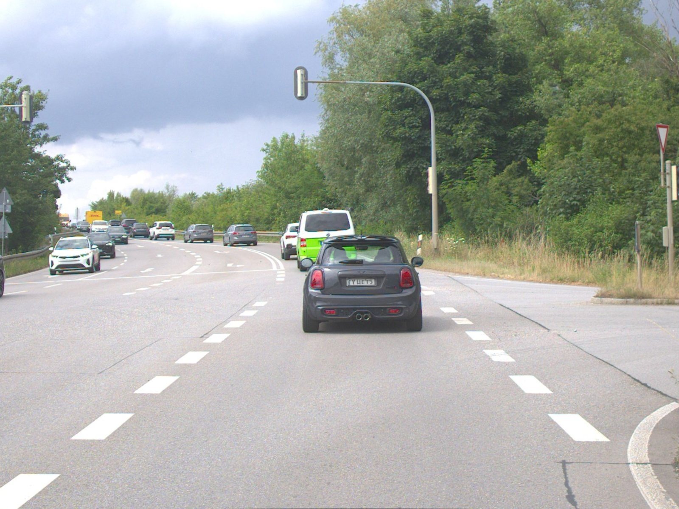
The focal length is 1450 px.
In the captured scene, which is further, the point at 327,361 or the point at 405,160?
the point at 405,160

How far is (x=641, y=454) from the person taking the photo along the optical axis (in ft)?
32.7

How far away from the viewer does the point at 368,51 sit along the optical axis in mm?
66492

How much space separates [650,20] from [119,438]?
202 feet

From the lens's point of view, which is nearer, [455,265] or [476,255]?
[455,265]

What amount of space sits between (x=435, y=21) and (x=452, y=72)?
11.2ft

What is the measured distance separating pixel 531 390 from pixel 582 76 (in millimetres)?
46586

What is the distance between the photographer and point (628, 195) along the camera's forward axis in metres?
42.7

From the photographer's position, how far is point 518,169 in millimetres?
52138

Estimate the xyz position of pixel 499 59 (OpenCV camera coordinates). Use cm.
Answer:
(673, -816, 6103)

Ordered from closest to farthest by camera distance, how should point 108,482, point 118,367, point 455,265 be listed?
point 108,482 → point 118,367 → point 455,265

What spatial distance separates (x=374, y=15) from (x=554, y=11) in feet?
46.3

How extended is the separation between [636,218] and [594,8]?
3381 centimetres

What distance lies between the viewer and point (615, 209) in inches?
1621

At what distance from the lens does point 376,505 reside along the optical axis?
8.18 metres

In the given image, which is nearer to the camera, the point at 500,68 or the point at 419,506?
the point at 419,506

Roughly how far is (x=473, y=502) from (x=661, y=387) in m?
6.25

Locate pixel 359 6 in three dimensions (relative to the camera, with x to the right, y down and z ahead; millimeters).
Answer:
(1035, -12622, 74421)

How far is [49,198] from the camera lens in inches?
3055

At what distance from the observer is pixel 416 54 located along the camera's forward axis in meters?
62.2

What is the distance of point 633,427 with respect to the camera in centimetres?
1130

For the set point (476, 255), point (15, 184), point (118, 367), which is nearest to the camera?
point (118, 367)

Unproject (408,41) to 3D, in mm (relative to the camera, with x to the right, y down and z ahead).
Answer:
(3122, -9597, 65833)
